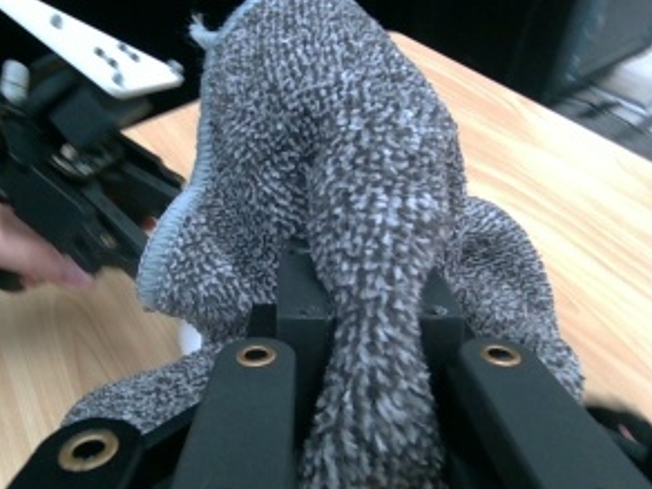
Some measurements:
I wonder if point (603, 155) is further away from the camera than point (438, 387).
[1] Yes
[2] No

[1] Yes

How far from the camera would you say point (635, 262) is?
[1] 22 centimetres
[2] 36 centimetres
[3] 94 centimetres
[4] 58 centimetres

[2] 36 centimetres

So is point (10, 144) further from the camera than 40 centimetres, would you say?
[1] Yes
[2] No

[2] No

